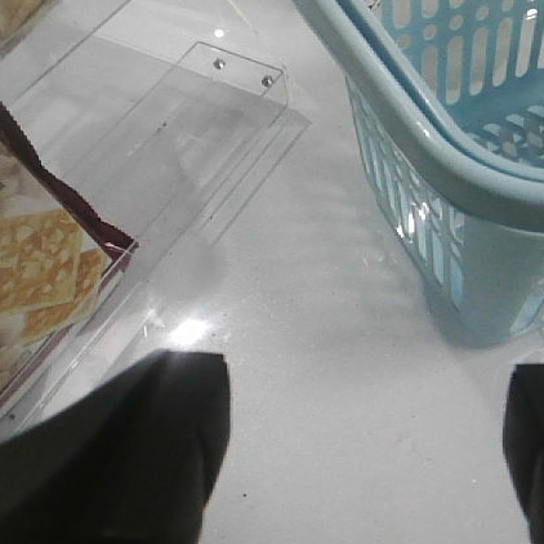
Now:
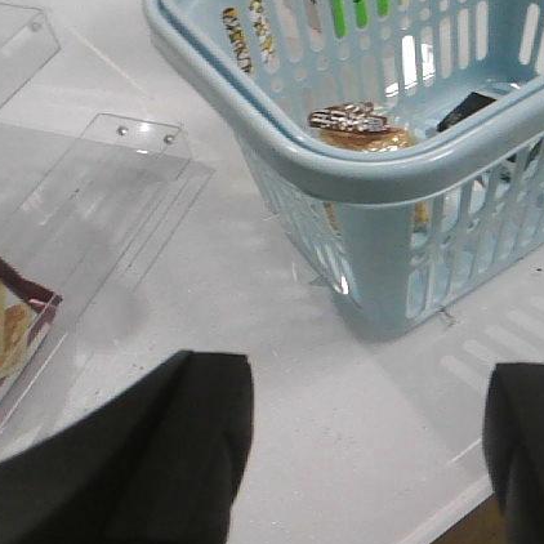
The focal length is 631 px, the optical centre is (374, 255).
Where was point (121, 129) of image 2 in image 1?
[219, 62]
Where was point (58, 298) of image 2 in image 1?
[135, 245]
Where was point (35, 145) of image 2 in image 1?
[127, 66]
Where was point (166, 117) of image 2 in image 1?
[268, 57]
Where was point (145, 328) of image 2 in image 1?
[221, 289]
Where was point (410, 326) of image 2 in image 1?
[509, 338]
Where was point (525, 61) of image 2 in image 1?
out of view
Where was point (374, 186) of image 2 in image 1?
[535, 210]
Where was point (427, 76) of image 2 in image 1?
out of view
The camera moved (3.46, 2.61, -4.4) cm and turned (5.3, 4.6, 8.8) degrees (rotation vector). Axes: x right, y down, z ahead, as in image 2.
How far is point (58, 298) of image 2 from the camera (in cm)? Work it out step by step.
Match in image 1: (135, 245)
Lens distortion: small
Without the rotation = (135, 245) rotated by (-5.3, -4.6, -8.8) degrees = (80, 346)
Parallax in y = 346 - 298 = 48 px
Pixels from centre = 346 - 255 = 91 px
Depth = (focal length * move down - pixels from centre * move ahead) / parallax = (631 * 2.61 - 91 * (-4.4)) / 48 = (1646.91 - (-400.4)) / 48 = 2047.31 / 48 = 42.7 cm
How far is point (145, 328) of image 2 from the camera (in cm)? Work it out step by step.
Match in image 1: (221, 289)
Lens distortion: small
Without the rotation = (221, 289) rotated by (-5.3, -4.6, -8.8) degrees = (176, 377)
Parallax in y = 377 - 328 = 49 px
Pixels from centre = 377 - 255 = 122 px
Depth = (focal length * move down - pixels from centre * move ahead) / parallax = (631 * 2.61 - 122 * (-4.4)) / 49 = (1646.91 - (-536.8)) / 49 = 2183.71 / 49 = 44.6 cm
